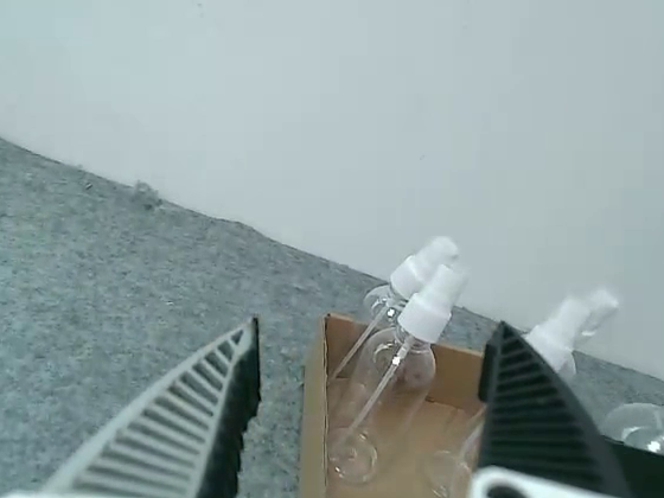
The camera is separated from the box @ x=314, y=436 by 29.9 cm.
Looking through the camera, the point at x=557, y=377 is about 10.3 cm away.
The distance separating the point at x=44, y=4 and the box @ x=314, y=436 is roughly 42.6 cm.
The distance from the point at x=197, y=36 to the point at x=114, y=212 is 17.0 cm.
